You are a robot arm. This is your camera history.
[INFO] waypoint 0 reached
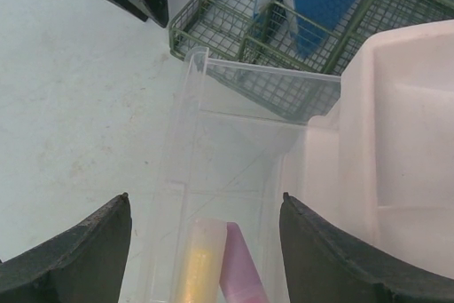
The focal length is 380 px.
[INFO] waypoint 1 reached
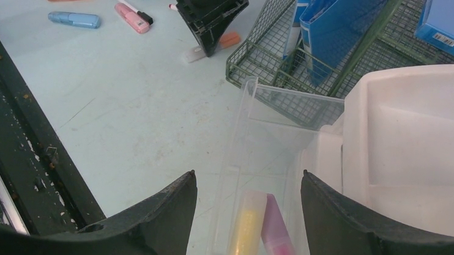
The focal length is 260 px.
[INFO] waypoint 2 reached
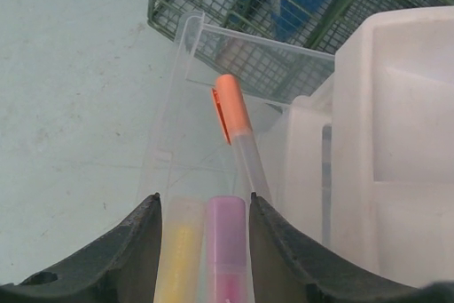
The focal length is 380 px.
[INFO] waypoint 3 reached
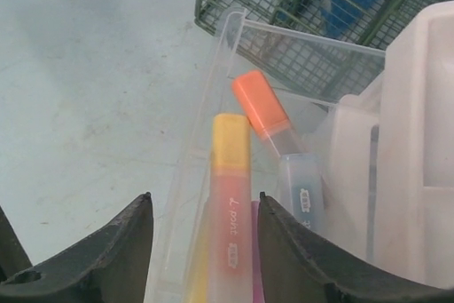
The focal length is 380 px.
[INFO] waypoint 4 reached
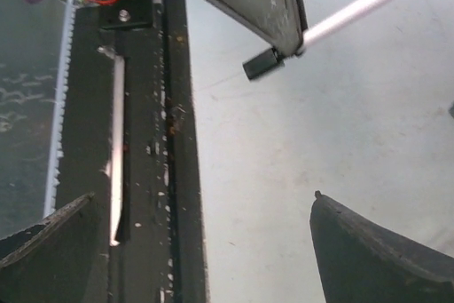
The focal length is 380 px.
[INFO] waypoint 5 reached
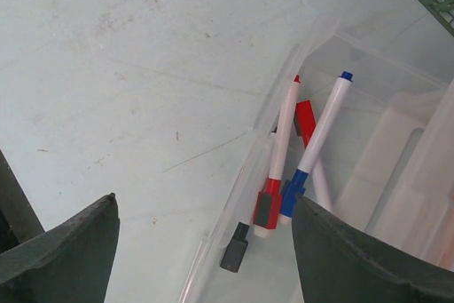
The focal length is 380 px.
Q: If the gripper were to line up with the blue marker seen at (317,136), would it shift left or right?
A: right
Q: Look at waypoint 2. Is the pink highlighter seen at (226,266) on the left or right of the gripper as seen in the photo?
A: right
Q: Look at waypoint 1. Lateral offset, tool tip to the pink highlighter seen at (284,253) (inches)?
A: 1.2 inches right
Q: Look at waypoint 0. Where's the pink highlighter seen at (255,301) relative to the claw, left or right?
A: right
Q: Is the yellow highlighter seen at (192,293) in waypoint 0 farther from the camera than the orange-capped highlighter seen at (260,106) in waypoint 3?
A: no
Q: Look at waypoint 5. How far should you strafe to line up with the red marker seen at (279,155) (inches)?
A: 2.0 inches right
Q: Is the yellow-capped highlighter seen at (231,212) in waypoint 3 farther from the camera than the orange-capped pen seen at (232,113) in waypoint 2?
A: no
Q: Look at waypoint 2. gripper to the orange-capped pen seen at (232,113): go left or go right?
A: right
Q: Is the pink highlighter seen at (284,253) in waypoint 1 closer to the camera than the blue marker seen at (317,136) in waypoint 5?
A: yes
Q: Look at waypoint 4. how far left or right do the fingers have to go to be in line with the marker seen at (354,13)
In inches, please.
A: 3.2 inches right
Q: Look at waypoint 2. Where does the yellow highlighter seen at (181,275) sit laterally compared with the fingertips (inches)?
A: 0.5 inches left
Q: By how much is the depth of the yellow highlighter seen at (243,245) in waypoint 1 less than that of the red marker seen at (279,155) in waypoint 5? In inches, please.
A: 1.9 inches
